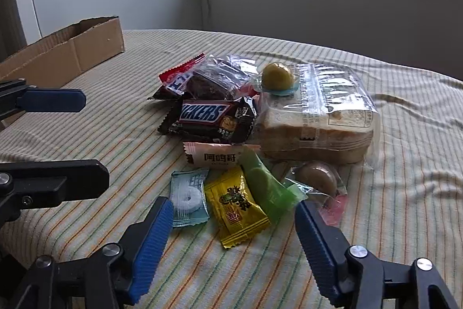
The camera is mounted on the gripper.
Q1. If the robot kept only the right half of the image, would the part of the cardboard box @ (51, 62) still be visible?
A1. No.

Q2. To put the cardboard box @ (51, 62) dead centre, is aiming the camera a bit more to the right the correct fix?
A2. No.

